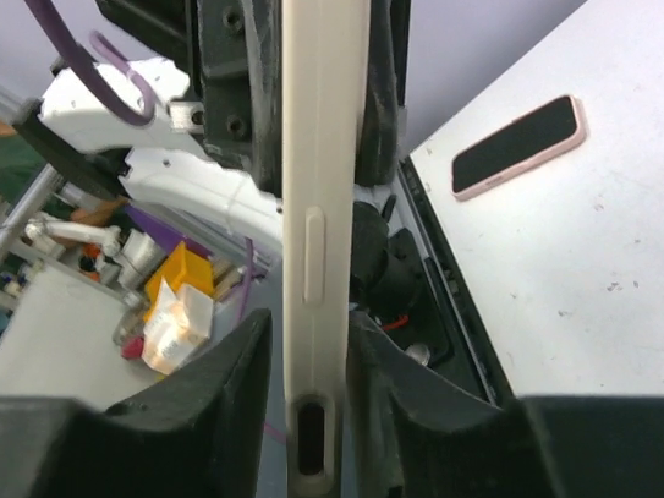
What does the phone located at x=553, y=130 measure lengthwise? approximately 14.8 cm
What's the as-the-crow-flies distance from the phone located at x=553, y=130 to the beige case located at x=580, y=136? approximately 3.1 cm
